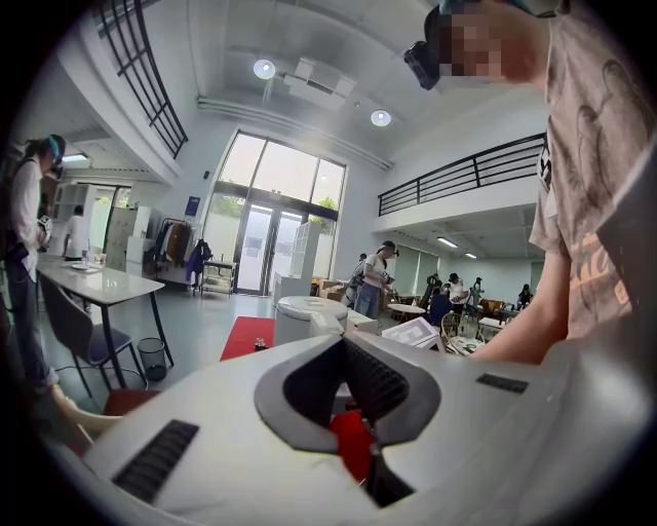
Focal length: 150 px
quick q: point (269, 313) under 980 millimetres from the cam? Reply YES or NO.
NO

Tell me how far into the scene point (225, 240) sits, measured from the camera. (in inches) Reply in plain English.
Measured from the camera, point (225, 240) is 114.6 inches away.

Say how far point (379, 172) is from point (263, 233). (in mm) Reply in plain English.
A straight line from point (379, 172) to point (263, 233) would be 3824 millimetres long.

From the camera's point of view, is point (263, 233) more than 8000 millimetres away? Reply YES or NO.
NO

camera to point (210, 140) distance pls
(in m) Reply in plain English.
The range from the camera to point (210, 140) is 2.308 metres.

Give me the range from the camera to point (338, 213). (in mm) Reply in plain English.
The camera sees point (338, 213) at a depth of 3920 millimetres.

